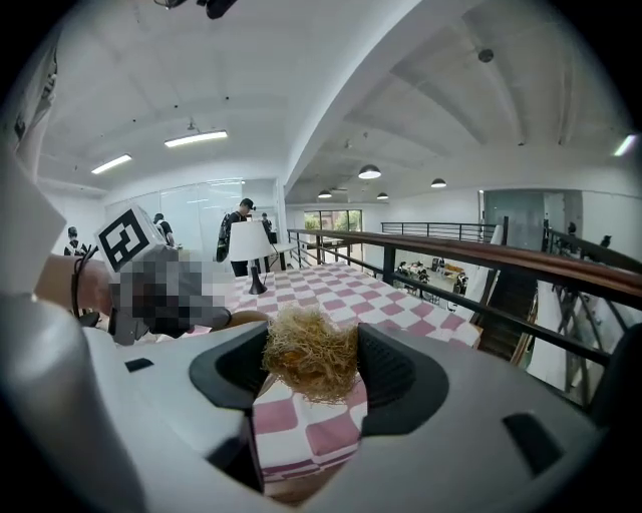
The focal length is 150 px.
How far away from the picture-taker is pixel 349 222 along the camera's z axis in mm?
6810

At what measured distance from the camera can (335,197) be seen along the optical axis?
6.08 metres

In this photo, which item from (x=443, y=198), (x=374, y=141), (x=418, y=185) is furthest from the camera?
(x=418, y=185)

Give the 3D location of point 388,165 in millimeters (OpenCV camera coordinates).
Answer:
(2739, -3305, 5052)

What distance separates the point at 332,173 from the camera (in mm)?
5601

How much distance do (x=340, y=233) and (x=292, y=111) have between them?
2.71 metres

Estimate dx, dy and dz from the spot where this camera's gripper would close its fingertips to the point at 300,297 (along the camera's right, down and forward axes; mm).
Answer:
(-69, 152, 561)

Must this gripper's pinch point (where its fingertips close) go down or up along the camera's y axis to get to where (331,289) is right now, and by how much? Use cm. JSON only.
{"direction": "down", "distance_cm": 13.1}

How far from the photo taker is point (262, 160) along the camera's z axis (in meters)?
3.26

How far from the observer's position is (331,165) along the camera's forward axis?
197.43 inches

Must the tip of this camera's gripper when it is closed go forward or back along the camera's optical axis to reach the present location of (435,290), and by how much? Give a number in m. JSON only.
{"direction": "forward", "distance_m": 0.465}

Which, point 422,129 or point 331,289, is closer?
point 331,289

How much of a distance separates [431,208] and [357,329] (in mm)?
6825

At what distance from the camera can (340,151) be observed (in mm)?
4091

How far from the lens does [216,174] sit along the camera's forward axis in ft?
9.89

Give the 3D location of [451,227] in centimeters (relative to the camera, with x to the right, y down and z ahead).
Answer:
(487.9, -86.9, 440.8)

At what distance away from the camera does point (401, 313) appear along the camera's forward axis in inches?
18.65

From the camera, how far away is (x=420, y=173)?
4.94m

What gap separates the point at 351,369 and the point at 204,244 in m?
4.32

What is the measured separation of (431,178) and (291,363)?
684.4cm

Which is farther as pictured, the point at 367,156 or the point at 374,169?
the point at 367,156

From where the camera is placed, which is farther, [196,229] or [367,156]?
[367,156]

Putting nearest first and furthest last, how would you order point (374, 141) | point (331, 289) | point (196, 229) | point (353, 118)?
1. point (331, 289)
2. point (353, 118)
3. point (196, 229)
4. point (374, 141)

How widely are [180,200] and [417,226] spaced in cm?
815.7

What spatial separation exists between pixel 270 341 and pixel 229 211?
410.2 centimetres

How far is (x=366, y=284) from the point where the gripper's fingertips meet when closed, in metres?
0.70

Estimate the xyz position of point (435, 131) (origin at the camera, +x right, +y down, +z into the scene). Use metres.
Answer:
(3.129, -3.177, 2.748)
